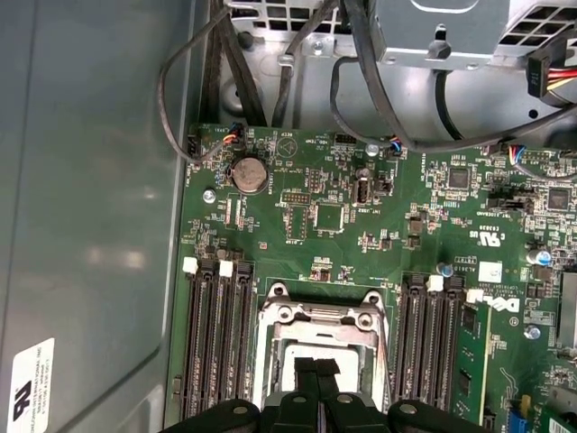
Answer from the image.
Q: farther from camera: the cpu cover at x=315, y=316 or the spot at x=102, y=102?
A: cpu cover at x=315, y=316
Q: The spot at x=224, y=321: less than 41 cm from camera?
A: yes
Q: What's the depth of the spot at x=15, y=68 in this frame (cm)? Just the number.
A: 9.2
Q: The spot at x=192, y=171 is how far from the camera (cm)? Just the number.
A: 21.6
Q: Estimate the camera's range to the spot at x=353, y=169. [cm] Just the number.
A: 21.1
